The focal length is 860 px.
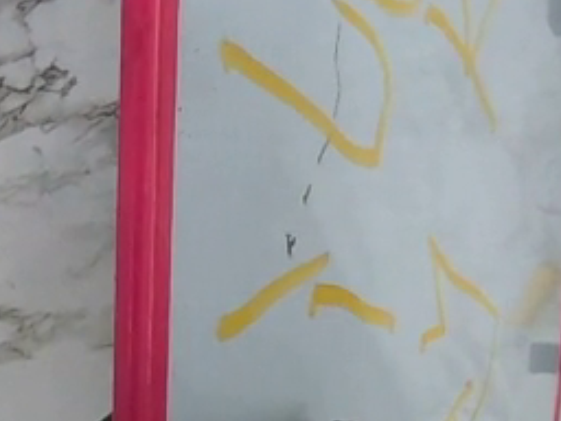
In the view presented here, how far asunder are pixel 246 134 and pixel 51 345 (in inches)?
8.68

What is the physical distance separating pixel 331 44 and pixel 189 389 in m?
0.07

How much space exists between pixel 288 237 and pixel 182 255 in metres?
0.03

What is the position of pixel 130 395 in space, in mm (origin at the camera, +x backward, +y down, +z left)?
(-107, 23, 19)

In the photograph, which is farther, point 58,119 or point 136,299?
point 58,119

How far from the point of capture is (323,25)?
0.15 m

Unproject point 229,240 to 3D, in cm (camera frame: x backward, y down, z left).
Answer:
(-12.3, 0.4, 0.7)

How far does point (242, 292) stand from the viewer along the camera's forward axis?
0.414 ft

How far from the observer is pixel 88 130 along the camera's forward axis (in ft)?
1.07

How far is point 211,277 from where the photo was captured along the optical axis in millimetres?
119

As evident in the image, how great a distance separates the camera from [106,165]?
1.081 feet

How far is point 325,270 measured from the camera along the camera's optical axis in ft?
0.49

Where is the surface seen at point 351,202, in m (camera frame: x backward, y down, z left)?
(-0.162, -0.001, -0.013)

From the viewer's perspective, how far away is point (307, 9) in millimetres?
145

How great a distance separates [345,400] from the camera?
0.516 feet

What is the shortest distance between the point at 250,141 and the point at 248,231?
0.01 m

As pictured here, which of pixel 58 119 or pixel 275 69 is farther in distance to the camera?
pixel 58 119

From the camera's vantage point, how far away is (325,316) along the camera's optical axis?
150 mm

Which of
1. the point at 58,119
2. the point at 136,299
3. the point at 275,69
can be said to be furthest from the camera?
the point at 58,119

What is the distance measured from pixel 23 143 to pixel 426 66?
0.18 meters

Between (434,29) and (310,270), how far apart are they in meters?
0.08

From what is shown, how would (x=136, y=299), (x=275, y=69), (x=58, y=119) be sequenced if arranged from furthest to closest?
1. (x=58, y=119)
2. (x=275, y=69)
3. (x=136, y=299)
